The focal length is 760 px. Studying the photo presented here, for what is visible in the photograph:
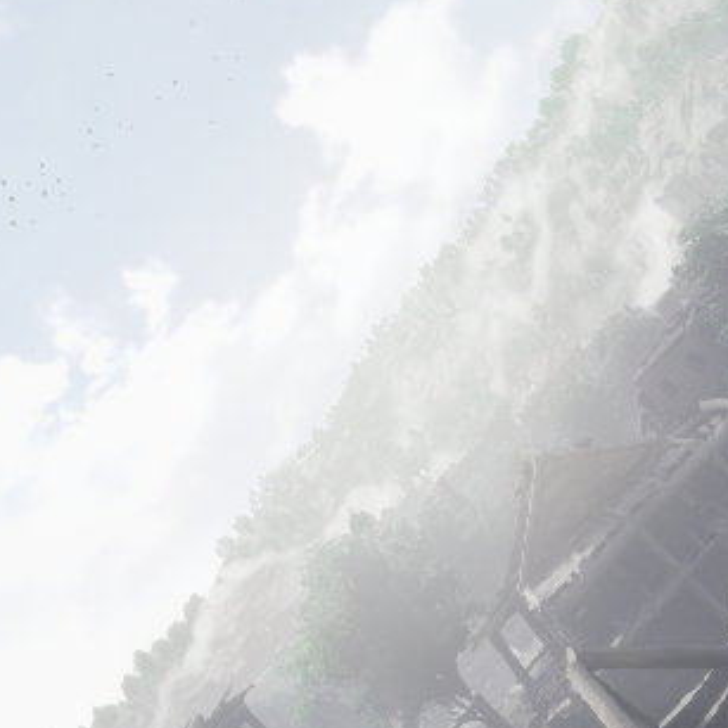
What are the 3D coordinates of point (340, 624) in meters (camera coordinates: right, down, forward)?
(-1.16, 12.59, 40.92)

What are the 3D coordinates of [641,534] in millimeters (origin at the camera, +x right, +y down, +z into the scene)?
(10360, 6050, 29857)

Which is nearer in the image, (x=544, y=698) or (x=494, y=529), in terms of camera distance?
(x=544, y=698)

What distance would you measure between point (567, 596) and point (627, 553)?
3696 mm

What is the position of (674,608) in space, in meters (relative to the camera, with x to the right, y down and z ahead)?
(11.86, 8.95, 31.05)

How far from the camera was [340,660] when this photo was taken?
3981cm

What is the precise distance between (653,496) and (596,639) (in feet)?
19.0

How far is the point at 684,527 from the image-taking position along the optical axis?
105 feet

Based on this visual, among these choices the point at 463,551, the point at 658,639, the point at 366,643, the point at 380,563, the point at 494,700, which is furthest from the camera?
the point at 463,551

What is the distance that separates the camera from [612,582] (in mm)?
31684

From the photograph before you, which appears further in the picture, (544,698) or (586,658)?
(544,698)

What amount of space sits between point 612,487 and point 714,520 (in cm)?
390

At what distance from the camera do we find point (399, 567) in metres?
39.5

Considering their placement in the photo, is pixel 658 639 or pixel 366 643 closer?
pixel 658 639

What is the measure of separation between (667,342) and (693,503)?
26.0 feet

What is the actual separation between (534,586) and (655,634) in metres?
4.61

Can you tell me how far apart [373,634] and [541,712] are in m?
13.8

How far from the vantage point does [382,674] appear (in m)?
40.3

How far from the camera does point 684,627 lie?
3085 centimetres

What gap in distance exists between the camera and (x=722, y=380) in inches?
1537

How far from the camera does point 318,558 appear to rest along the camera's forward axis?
42.7 m

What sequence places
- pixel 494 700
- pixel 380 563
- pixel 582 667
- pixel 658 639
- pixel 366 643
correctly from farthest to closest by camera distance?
pixel 494 700, pixel 380 563, pixel 366 643, pixel 658 639, pixel 582 667

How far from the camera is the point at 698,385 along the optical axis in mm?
40031
